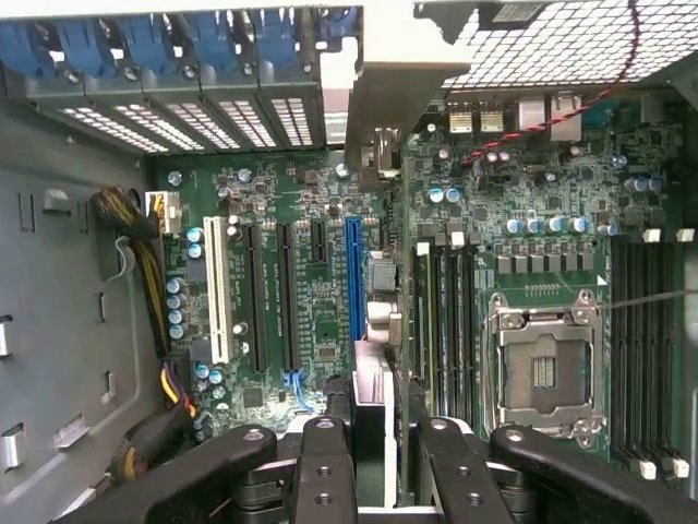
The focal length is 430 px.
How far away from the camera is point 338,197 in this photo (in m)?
0.259

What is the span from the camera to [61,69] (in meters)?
0.144

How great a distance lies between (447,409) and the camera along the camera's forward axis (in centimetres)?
26.6

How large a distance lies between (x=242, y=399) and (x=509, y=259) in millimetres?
184

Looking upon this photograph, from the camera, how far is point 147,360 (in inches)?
9.63

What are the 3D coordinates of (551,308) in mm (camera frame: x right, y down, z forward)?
(125, 25, 264)

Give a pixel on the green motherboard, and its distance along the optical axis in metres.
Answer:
(315, 317), 0.263 metres

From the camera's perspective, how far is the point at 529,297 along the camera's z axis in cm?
26.5

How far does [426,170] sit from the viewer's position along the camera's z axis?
0.849 feet

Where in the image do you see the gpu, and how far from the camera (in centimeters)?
[376,218], 26.0 centimeters

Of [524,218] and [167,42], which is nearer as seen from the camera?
[167,42]

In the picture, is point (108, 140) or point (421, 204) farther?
point (421, 204)

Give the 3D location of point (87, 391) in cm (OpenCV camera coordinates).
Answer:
(-11.6, 5.5, 18.9)

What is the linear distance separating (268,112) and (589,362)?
0.239m

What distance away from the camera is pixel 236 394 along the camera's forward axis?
0.264 meters

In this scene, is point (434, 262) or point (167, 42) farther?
point (434, 262)

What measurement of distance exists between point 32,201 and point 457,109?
20.8 cm

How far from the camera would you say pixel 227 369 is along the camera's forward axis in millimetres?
262

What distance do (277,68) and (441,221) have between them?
0.145 meters
